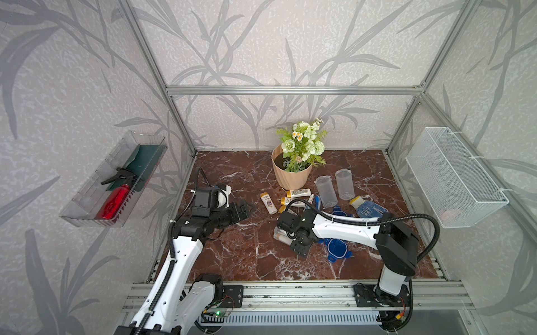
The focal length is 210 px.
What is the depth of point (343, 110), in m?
1.077
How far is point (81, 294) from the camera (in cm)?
58.6
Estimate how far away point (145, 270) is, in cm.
84.9
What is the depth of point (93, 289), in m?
0.624
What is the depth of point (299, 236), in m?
0.607
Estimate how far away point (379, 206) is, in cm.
99.0
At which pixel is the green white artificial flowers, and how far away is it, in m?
(305, 145), 0.861 m
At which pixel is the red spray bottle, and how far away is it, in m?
(114, 203), 0.596 m
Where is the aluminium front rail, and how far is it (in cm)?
(252, 297), 76.1 cm
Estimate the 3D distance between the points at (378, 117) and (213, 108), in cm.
86.7
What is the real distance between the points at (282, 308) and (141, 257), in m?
0.592
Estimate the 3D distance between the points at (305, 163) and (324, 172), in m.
0.238
